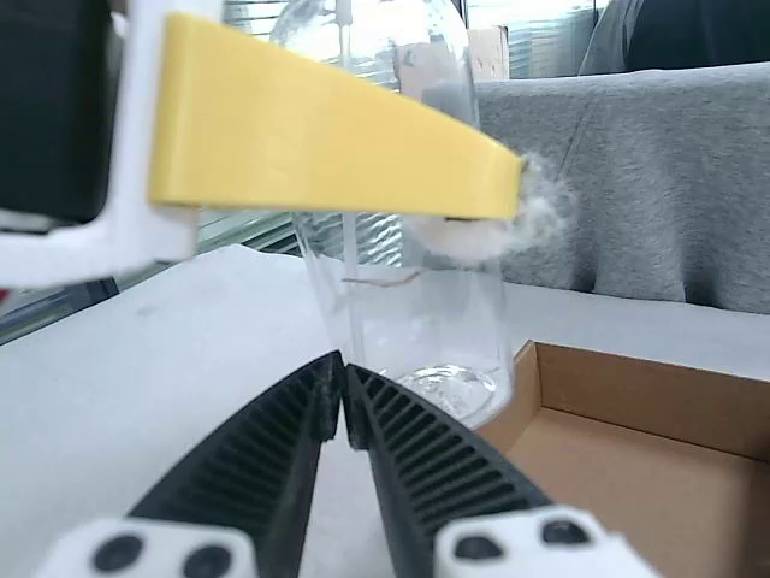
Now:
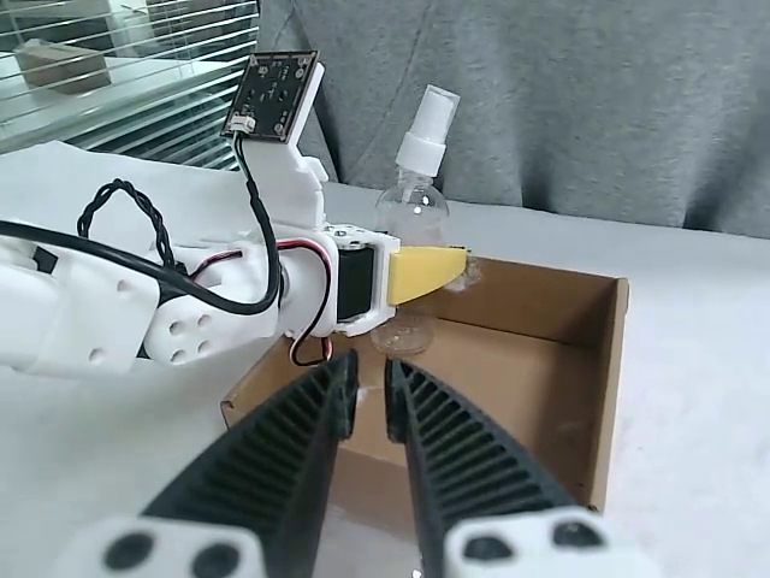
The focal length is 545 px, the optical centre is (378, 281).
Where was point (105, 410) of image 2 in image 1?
hidden
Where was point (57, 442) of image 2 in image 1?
hidden
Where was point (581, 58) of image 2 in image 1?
[747, 154]
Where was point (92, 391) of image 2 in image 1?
hidden
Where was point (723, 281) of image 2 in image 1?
out of view
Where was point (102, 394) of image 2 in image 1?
hidden
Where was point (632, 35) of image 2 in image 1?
out of view
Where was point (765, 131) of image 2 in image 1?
out of view
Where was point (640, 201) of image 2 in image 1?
out of view
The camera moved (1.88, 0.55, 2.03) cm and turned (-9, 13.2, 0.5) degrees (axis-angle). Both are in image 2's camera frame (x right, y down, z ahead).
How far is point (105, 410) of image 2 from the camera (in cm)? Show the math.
In image 1: hidden, so can't triangulate
Depth ≈ 31.2 cm
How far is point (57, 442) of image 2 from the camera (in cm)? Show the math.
In image 1: hidden, so can't triangulate
Depth ≈ 29.4 cm
